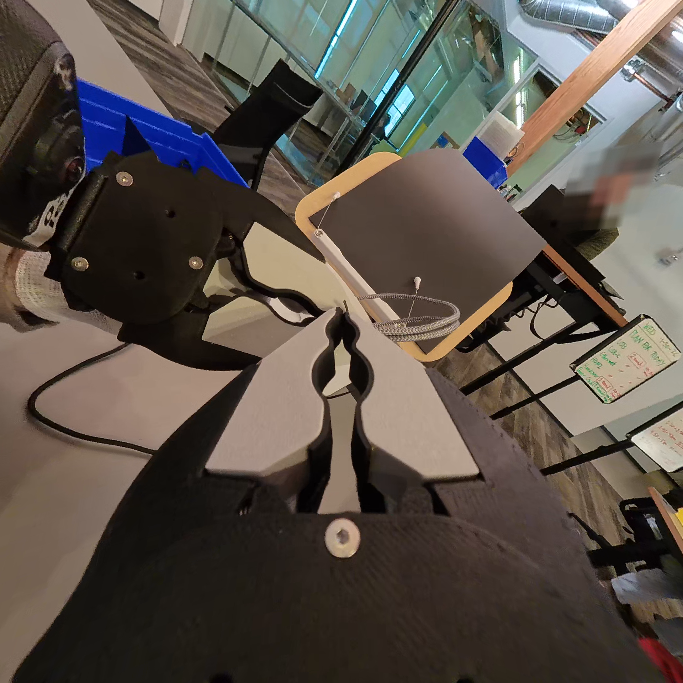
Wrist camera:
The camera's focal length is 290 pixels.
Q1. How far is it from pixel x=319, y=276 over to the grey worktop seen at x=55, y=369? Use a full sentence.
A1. A string stretched from pixel x=319, y=276 to the grey worktop seen at x=55, y=369 would measure 30.7 centimeters.

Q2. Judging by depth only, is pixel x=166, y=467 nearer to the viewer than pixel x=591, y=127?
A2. Yes

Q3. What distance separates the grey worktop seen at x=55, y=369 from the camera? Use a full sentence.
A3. Relative to the camera, the grey worktop seen at x=55, y=369 sits at a depth of 28.3 centimeters.

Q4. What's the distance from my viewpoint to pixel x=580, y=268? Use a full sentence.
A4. The estimated depth of pixel x=580, y=268 from the camera is 132.7 centimeters.

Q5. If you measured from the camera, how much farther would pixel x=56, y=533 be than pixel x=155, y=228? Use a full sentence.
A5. Along the viewing axis, pixel x=56, y=533 lies beyond pixel x=155, y=228 by 9.6 centimeters.

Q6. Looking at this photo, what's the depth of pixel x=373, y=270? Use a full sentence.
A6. The scene depth at pixel x=373, y=270 is 45.1 centimeters.

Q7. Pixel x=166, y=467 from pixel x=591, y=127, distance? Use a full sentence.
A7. The distance separating pixel x=166, y=467 and pixel x=591, y=127 is roughly 473.1 centimeters.

